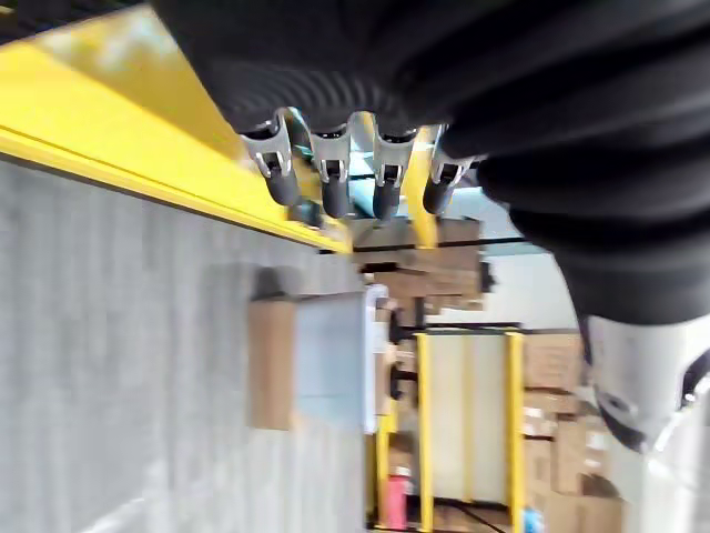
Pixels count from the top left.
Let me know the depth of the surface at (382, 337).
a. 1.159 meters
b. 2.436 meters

a.

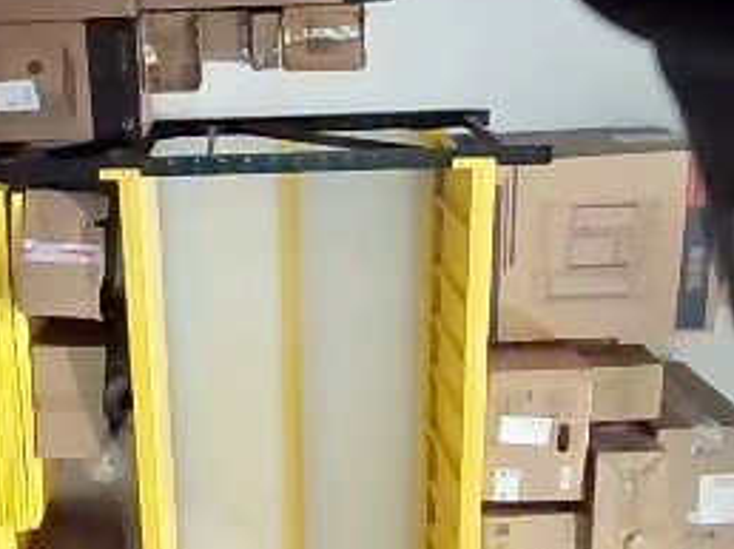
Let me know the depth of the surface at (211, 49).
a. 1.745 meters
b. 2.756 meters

a.

